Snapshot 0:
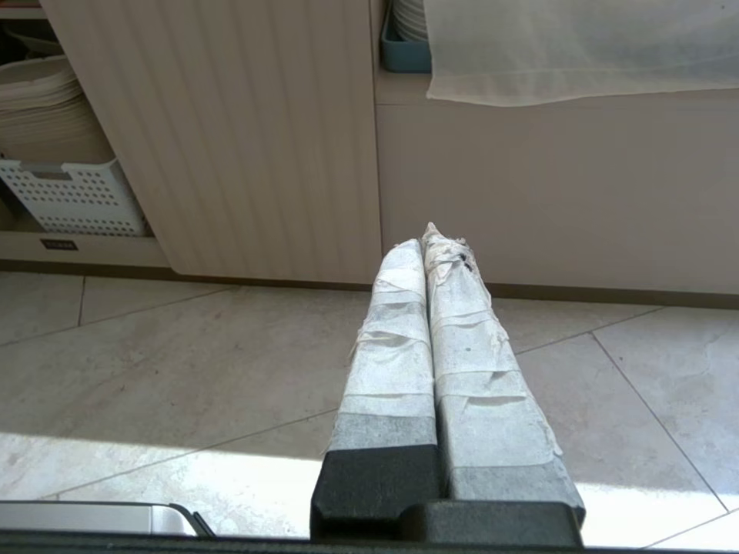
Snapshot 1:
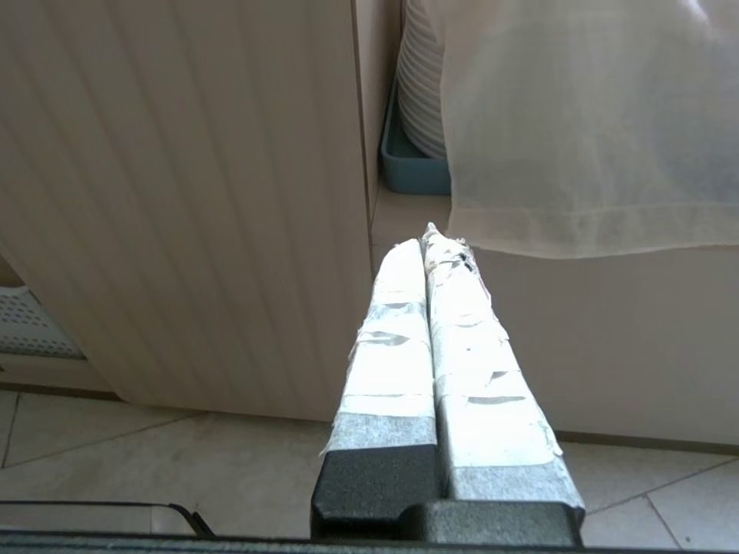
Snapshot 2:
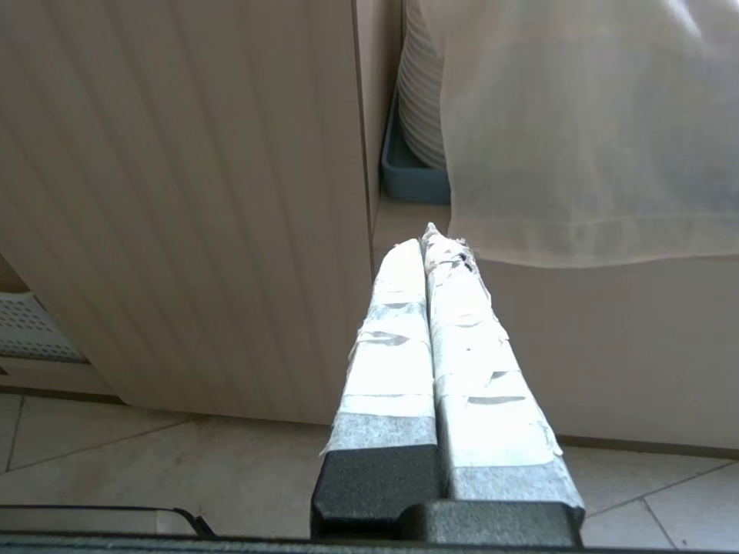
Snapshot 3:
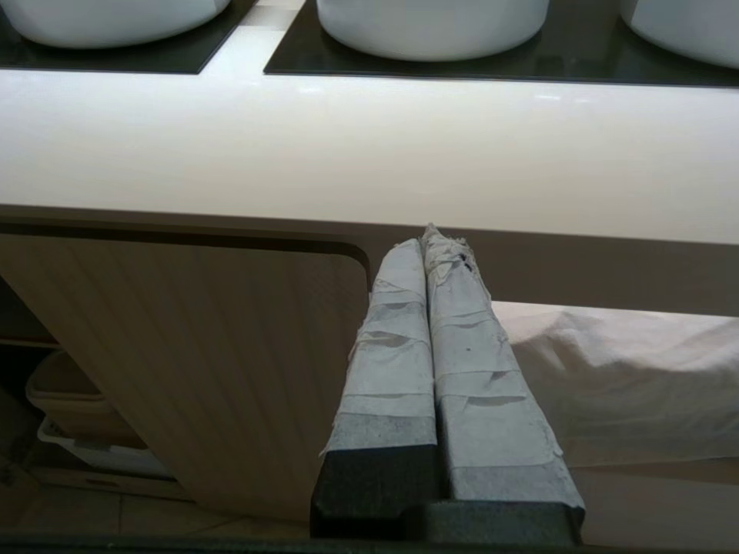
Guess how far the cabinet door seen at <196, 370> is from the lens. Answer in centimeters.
60.8 cm
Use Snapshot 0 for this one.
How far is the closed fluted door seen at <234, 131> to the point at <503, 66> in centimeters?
37.1 cm
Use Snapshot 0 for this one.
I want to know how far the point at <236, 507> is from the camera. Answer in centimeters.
67.6 cm
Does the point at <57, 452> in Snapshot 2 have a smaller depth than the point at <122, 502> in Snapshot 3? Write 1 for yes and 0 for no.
1
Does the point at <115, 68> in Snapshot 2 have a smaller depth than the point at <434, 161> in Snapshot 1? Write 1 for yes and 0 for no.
1
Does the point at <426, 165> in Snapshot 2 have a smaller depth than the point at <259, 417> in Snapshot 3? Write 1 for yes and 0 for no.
1
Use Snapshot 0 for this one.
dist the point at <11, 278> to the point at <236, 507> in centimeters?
72.9 cm
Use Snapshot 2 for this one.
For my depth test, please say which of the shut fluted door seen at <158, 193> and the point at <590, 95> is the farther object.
the shut fluted door seen at <158, 193>
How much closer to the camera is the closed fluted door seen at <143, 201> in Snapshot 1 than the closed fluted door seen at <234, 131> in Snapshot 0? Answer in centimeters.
25.2 cm
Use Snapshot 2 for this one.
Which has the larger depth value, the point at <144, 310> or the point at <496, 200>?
the point at <144, 310>
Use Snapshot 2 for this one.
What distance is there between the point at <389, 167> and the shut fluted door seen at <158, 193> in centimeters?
20.9 cm
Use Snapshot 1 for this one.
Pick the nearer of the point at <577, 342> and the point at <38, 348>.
the point at <577, 342>
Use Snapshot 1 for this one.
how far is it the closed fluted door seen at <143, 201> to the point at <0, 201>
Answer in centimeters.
14.8 cm
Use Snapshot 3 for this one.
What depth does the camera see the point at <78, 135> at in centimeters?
49.9 cm
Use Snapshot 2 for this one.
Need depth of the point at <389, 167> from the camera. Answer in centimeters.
47.6 cm
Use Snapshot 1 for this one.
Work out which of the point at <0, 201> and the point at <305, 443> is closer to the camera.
the point at <0, 201>
